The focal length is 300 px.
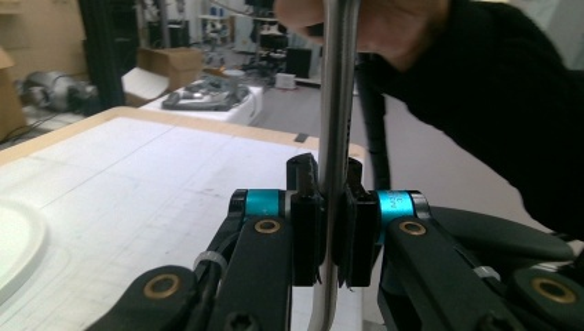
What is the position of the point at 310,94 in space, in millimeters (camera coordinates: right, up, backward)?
(205, 793, -3352)

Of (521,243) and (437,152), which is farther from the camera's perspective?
(437,152)

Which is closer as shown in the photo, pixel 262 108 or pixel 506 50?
pixel 506 50

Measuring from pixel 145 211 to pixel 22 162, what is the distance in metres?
0.236

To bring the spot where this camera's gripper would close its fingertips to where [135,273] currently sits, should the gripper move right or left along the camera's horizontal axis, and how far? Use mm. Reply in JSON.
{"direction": "left", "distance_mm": 158}

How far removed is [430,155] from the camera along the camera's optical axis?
2207mm

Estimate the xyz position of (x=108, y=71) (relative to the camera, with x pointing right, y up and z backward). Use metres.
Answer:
(-0.806, 0.413, -1.299)

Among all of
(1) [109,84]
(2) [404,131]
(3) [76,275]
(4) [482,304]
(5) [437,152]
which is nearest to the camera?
(4) [482,304]

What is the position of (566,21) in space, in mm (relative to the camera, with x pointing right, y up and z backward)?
(2403, 1259, -2608)

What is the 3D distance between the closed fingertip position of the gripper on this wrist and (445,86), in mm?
140

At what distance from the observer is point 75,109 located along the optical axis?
2.161m

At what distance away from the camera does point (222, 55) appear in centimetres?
446.0

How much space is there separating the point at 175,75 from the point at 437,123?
2667 millimetres

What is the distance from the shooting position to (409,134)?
2.546 meters

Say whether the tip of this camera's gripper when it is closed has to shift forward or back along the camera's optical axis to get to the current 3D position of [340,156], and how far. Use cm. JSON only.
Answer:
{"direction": "back", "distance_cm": 2.8}

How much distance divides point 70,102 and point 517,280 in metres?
2.692

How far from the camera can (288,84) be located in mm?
3483

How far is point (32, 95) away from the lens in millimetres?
2059

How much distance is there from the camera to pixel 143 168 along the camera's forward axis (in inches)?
17.57

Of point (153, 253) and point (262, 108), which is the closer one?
point (153, 253)

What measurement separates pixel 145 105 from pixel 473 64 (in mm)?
2204

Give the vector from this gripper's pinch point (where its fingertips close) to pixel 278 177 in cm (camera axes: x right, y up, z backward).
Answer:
(-3.0, -1.1, -34.7)

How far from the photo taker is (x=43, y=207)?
0.351 meters

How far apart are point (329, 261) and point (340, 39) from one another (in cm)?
6.4

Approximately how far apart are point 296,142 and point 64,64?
3.074m

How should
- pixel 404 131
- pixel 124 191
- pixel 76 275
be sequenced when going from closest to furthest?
pixel 76 275
pixel 124 191
pixel 404 131

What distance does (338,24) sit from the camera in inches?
2.92
